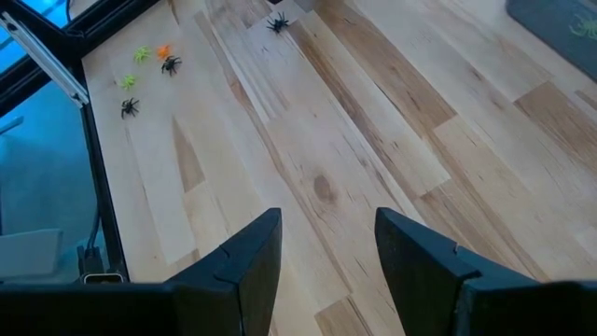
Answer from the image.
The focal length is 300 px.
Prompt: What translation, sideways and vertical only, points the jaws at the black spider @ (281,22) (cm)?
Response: Left 4.3 cm, then up 9.6 cm

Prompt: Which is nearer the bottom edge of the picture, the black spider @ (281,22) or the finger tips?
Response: The finger tips

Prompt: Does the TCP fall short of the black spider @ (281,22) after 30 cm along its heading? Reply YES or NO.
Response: YES

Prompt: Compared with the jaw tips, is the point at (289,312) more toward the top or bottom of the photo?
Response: Bottom

